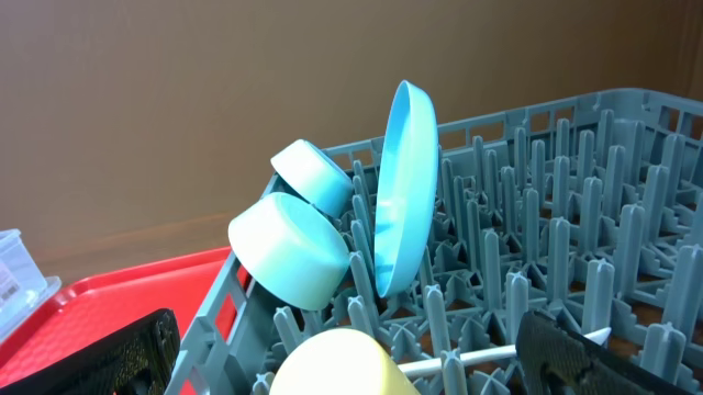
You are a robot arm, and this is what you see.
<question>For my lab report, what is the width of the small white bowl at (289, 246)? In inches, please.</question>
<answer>Approximately 4.1 in.</answer>
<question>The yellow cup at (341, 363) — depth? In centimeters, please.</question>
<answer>16.1 cm, roughly.</answer>
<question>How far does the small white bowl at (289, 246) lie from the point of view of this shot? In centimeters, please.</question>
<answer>Around 28.4 cm.</answer>
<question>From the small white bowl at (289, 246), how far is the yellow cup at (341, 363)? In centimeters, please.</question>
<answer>Just about 13.6 cm.</answer>
